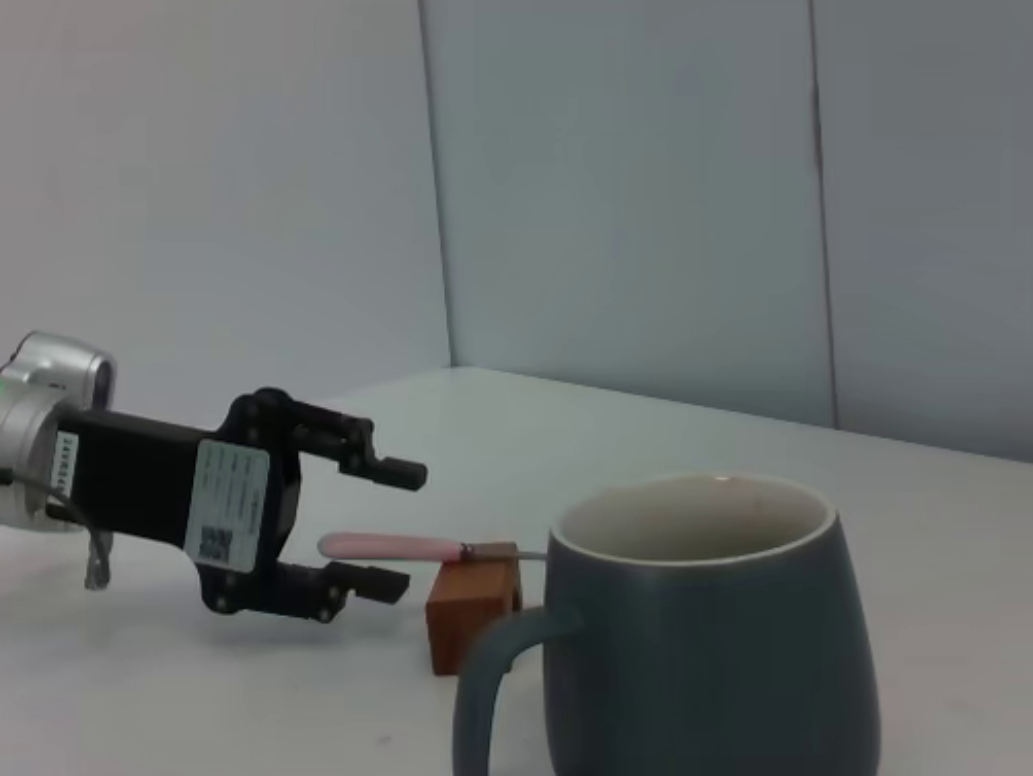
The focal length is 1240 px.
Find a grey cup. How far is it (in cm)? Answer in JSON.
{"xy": [700, 626], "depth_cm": 31.2}
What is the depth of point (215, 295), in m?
0.943
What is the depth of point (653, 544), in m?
0.381
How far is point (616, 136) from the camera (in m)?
0.883
